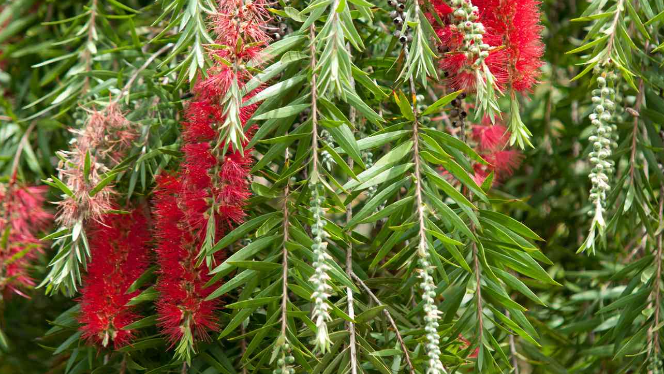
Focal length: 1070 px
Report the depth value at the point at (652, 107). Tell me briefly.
About 0.712 m from the camera.
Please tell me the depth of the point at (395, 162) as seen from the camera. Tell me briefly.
Depth: 0.578 m.
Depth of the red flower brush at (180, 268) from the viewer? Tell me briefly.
Somewhere near 0.602 m.
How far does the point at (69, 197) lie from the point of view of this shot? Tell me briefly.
Approximately 0.628 m.
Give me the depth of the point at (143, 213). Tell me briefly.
Somewhere near 0.664 m.
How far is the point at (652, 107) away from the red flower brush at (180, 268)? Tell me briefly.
That's roughly 0.326 m.
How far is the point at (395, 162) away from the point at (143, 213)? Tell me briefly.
Somewhere around 0.180 m.
